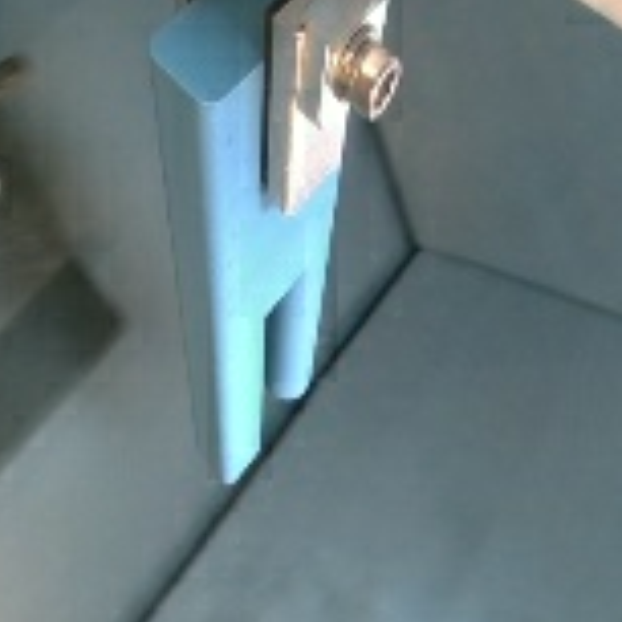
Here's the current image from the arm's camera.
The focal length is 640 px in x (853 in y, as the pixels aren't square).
Estimate how far from the lens the point at (311, 514) is.
(A) 77.7 cm
(B) 38.3 cm
(B) 38.3 cm
distance camera the point at (465, 26)
(A) 16.3 cm
(B) 10.5 cm
(C) 39.6 cm
(D) 25.4 cm
(C) 39.6 cm
distance from the point at (115, 140) to the point at (79, 607)?
(A) 37.5 cm
(B) 26.4 cm
(C) 18.6 cm
(C) 18.6 cm
i need the depth for the point at (79, 607)
(A) 32.9 cm
(B) 70.3 cm
(A) 32.9 cm
How far is it from the point at (311, 514) over to the point at (152, 603)?
(A) 5.9 cm
(B) 9.9 cm
(C) 2.1 cm
(D) 3.6 cm
(B) 9.9 cm
